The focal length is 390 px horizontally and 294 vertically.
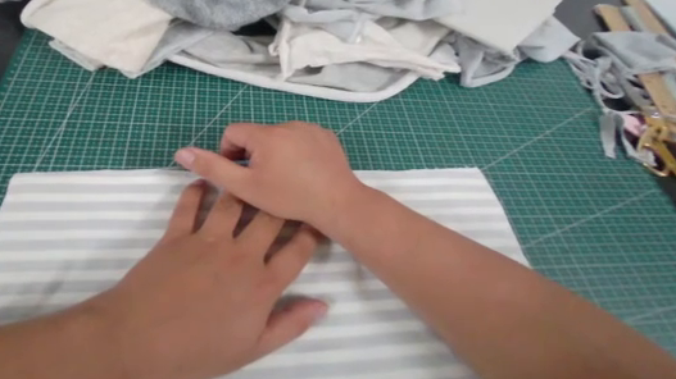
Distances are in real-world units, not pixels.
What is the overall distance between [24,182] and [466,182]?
354 millimetres

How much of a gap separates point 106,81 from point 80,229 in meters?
0.168

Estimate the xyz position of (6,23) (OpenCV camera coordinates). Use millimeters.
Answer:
(-313, -203, 289)

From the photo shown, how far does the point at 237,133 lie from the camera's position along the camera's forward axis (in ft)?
0.864

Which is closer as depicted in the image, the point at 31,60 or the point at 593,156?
the point at 31,60

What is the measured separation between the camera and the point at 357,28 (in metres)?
0.342

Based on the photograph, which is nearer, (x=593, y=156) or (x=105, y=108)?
(x=105, y=108)

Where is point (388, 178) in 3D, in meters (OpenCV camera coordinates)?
(0.041, -0.014, 0.356)

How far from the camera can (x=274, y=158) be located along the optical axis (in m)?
0.251

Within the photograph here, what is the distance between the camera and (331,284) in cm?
30.0

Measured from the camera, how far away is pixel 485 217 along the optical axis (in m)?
0.377

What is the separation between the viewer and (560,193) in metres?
0.414

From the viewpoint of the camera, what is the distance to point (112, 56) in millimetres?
275

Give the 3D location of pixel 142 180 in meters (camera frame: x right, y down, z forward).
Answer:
(-0.144, -0.007, 0.279)

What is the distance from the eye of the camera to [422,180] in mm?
367

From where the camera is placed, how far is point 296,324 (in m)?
0.267

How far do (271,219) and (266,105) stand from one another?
5.62 inches

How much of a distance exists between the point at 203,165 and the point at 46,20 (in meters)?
0.227

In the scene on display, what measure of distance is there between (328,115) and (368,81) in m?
0.066

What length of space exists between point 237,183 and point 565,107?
1.322ft
